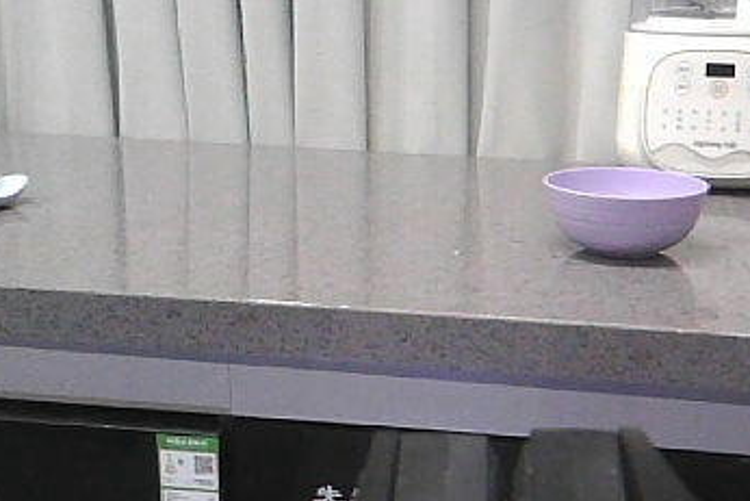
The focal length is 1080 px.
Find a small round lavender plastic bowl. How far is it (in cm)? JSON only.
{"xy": [627, 207], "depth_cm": 81.2}
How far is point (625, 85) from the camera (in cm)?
116.6
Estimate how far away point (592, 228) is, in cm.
83.4
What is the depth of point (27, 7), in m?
1.408
